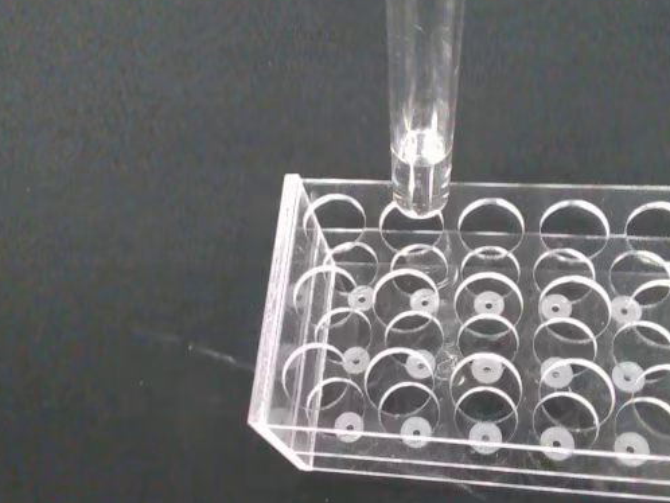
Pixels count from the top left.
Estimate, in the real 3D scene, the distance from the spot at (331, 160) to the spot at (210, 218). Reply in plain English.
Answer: approx 5.6 centimeters
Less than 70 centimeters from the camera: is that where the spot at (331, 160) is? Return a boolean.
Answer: true
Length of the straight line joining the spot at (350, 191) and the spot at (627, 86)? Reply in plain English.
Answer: About 14.7 centimeters, straight-line.
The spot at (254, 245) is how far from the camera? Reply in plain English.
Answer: Close to 33.4 centimeters.
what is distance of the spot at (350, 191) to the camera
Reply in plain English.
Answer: I'd estimate 25.9 centimeters.
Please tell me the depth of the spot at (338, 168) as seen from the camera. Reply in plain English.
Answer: I'd say 34.3 centimeters.
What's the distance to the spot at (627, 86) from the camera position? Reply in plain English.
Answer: Estimated at 33.7 centimeters.
